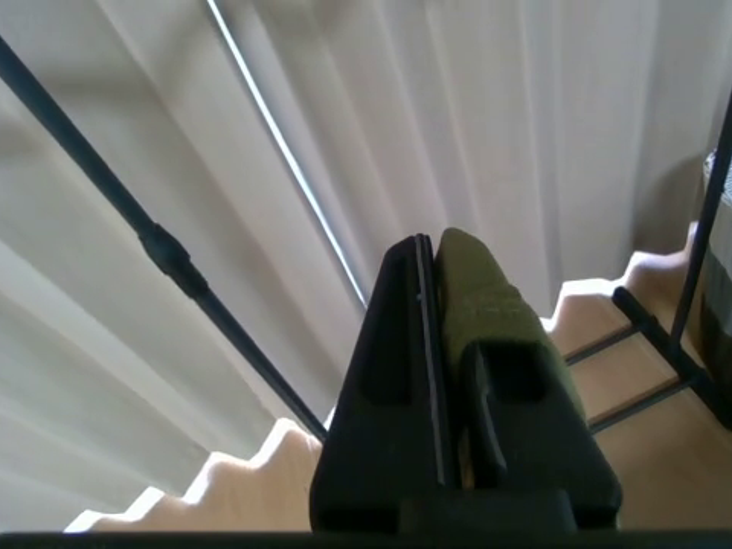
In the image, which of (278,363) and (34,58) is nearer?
(34,58)

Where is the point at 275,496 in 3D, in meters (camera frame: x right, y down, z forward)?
(-0.218, 0.537, 1.226)

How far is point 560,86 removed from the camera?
2.882 ft

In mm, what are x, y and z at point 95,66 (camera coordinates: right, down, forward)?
(-324, -251, 617)

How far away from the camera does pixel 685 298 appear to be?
0.936 metres

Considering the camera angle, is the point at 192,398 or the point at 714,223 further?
the point at 192,398

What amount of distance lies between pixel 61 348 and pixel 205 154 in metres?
0.487

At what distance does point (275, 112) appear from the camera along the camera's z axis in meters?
0.685

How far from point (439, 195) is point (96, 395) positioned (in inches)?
31.31

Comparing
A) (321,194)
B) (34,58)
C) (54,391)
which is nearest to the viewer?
(34,58)

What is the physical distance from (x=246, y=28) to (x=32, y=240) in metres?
0.436

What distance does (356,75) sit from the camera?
0.732 m

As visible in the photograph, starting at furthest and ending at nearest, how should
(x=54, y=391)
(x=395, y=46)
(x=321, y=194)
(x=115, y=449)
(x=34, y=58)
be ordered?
(x=115, y=449) → (x=54, y=391) → (x=321, y=194) → (x=395, y=46) → (x=34, y=58)

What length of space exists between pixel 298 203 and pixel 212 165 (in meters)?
0.139

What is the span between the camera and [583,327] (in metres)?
1.224

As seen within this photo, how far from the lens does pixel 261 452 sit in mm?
1300

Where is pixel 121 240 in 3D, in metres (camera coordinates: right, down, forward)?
(-0.371, -0.053, 0.783)

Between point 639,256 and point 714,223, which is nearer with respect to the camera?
point 714,223

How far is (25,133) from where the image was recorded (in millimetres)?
641

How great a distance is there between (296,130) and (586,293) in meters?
0.916

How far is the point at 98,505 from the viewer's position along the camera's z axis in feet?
4.257

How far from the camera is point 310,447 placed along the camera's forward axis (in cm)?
126.6

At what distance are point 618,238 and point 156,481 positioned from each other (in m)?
1.264
